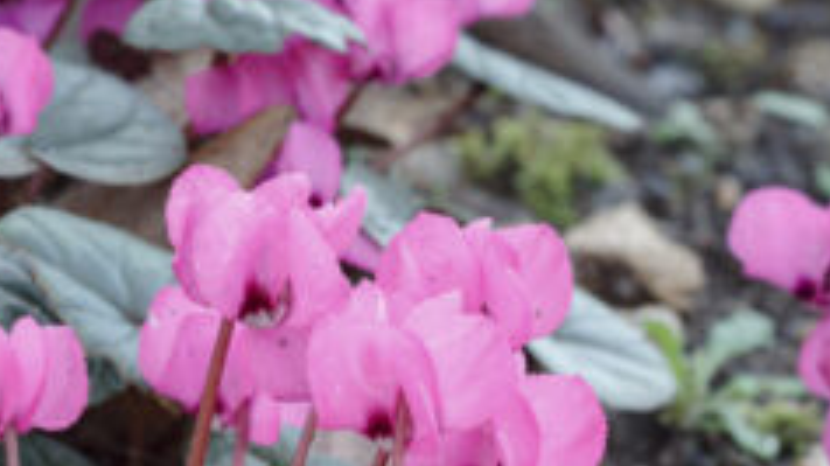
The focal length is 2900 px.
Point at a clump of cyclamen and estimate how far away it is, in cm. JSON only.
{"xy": [376, 338], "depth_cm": 28.6}
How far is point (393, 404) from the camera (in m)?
0.29
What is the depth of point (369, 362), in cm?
28.9
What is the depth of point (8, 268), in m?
0.38
